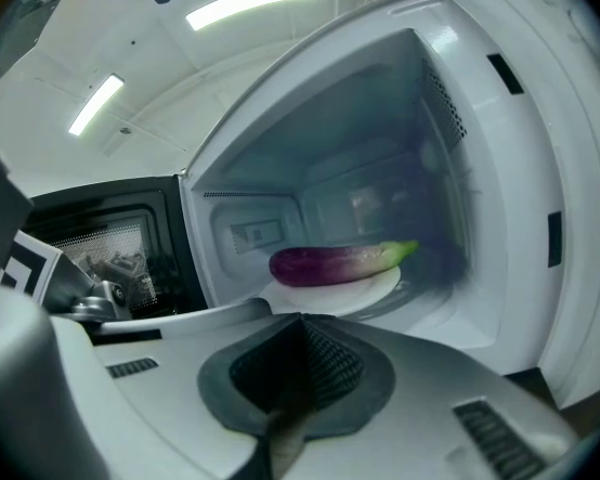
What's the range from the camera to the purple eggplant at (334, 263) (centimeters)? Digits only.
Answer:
15.4
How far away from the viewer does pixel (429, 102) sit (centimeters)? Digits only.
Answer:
7.4
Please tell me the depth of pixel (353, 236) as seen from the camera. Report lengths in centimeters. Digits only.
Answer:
35.0
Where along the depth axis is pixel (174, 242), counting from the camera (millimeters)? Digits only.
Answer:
190
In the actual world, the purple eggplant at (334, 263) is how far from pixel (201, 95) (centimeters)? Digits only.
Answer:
338.8
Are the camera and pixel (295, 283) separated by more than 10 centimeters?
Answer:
yes
